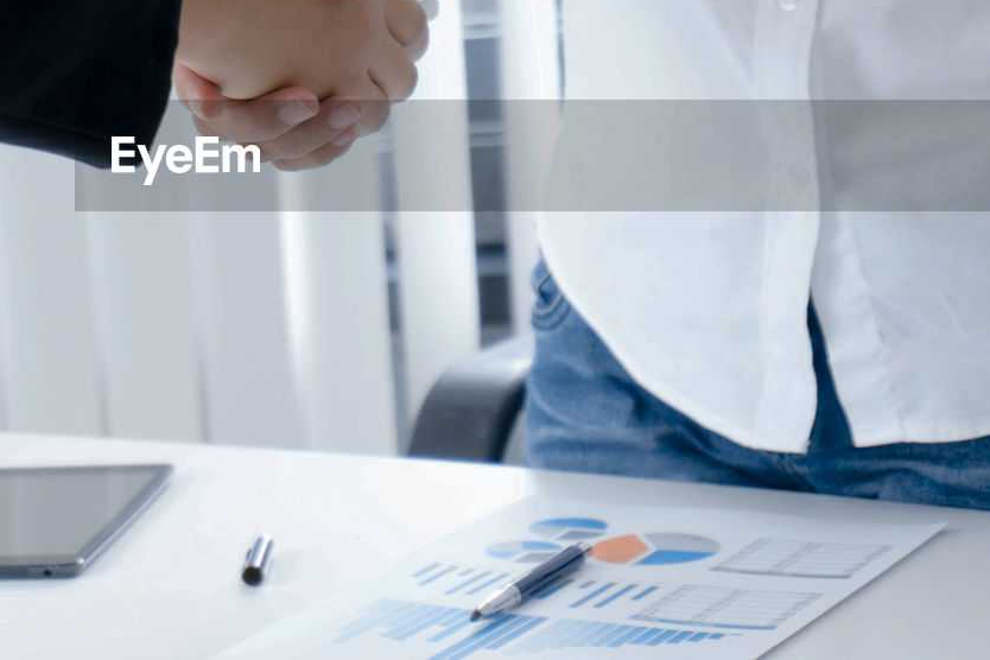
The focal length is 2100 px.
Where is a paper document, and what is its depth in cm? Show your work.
Position in the image: (607, 594)
Endpoints: (224, 654), (935, 527)
Span in pixels = sqrt((935 - 224)**2 + (654 - 527)**2) = 722 px
Physical span ~ 31.5 cm
Depth = focal length * physical span / span in pixels = 2100 * 31.5 / 722 = 91.6 cm
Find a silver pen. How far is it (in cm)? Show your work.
Position in the image: (532, 582)
Endpoints: (471, 620), (588, 547)
Span in pixels = sqrt((588 - 471)**2 + (620 - 547)**2) = 138 px
Physical span ~ 5.9 cm
Depth = focal length * physical span / span in pixels = 2100 * 5.9 / 138 = 89.8 cm
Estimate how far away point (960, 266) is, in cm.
102.7
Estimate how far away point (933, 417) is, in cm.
102.2
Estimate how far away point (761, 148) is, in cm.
108.2
